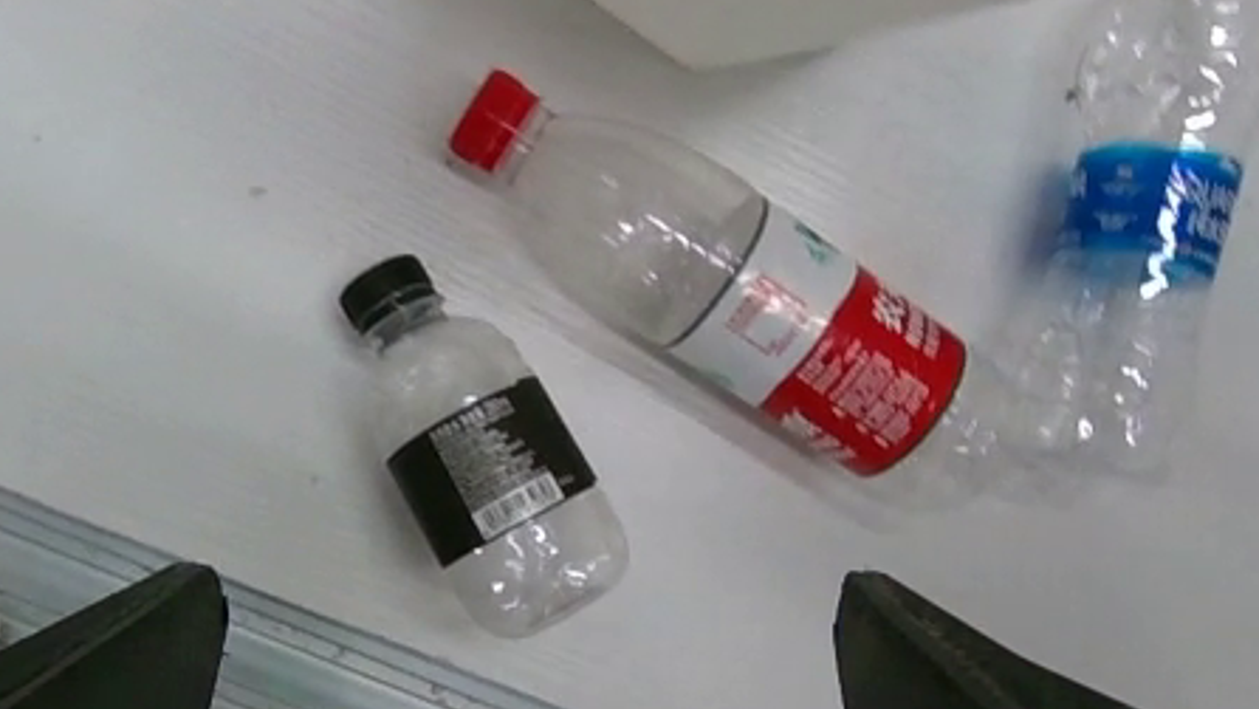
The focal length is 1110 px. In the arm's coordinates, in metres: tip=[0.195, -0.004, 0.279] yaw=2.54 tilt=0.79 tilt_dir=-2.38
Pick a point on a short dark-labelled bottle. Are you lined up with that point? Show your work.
Short dark-labelled bottle: pixel (492, 473)
Going straight down, the gripper lands at: (415, 445)
Error right in the image ≈ 0.023 m
Error up in the image ≈ -0.009 m
Image right, in the arm's axes = (cos(yaw), sin(yaw)) = (cos(2.54), sin(2.54)) = (-0.824, 0.566)
Image up, in the arm's axes = (-sin(yaw), cos(yaw)) = (-0.566, -0.824)
Move = error right × image right + error up × image up = 0.023 × (-0.824, 0.566) + (-0.009) × (-0.566, -0.824) = (-0.014, 0.020) m
Goal = tip + move = (0.195, -0.004) + (-0.014, 0.020) = (0.181, 0.016) m
Length of the move = √((-0.014)² + 0.020²) = 0.024 m
Lined up (within 0.02 m)? 0.024 ≥ 0.02, so no
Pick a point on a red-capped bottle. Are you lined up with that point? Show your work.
Red-capped bottle: pixel (729, 306)
Going straight down, the gripper lands at: (415, 445)
Error right in the image ≈ 0.103 m
Error up in the image ≈ 0.045 m
Image right, in the arm's axes = (cos(yaw), sin(yaw)) = (cos(2.54), sin(2.54)) = (-0.824, 0.566)
Image up, in the arm's axes = (-sin(yaw), cos(yaw)) = (-0.566, -0.824)
Move = error right × image right + error up × image up = 0.103 × (-0.824, 0.566) + 0.045 × (-0.566, -0.824) = (-0.110, 0.021) m
Goal = tip + move = (0.195, -0.004) + (-0.110, 0.021) = (0.085, 0.017) m
Length of the move = √((-0.110)² + 0.021²) = 0.112 m
Lined up (within 0.02 m)? 0.112 ≥ 0.02, so no
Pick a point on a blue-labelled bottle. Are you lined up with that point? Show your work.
Blue-labelled bottle: pixel (1144, 233)
Going straight down, the gripper lands at: (415, 445)
Error right in the image ≈ 0.262 m
Error up in the image ≈ 0.072 m
Image right, in the arm's axes = (cos(yaw), sin(yaw)) = (cos(2.54), sin(2.54)) = (-0.824, 0.566)
Image up, in the arm's axes = (-sin(yaw), cos(yaw)) = (-0.566, -0.824)
Move = error right × image right + error up × image up = 0.262 × (-0.824, 0.566) + 0.072 × (-0.566, -0.824) = (-0.257, 0.089) m
Goal = tip + move = (0.195, -0.004) + (-0.257, 0.089) = (-0.062, 0.085) m
Length of the move = √((-0.257)² + 0.089²) = 0.272 m
Lined up (within 0.02 m)? 0.272 ≥ 0.02, so no
